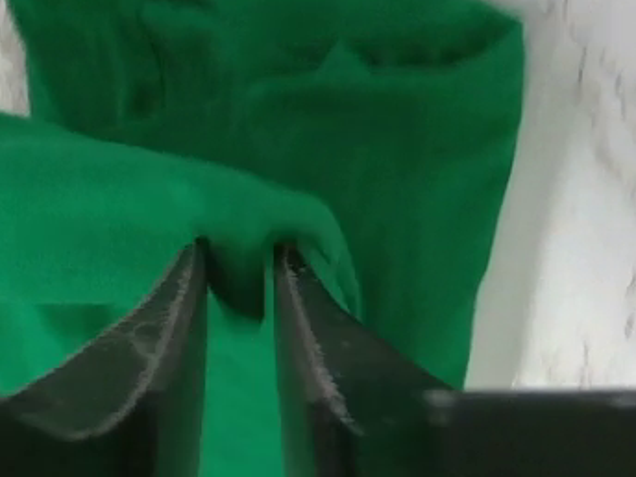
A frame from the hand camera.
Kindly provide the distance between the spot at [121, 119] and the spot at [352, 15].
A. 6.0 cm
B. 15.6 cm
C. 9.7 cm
C.
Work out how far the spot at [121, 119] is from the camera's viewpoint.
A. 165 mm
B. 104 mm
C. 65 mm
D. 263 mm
D.
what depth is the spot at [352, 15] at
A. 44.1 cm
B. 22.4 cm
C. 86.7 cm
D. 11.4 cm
B.
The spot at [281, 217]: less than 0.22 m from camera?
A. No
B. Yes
B.
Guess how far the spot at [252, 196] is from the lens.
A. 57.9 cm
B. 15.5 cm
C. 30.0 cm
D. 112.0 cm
B.
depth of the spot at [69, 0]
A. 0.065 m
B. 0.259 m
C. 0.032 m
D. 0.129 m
B.
